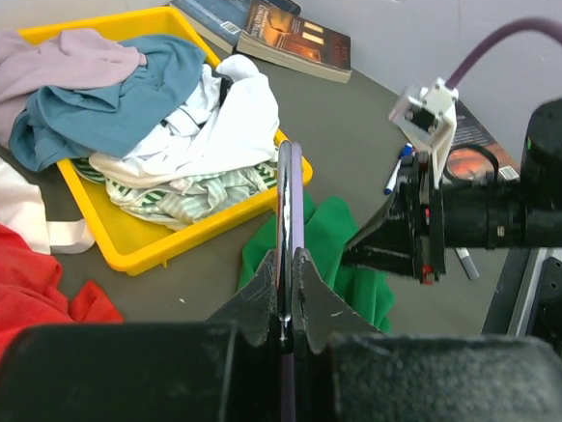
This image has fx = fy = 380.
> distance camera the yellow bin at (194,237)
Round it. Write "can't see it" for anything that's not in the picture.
38 cm
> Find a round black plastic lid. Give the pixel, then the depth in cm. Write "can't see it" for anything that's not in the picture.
can't see it
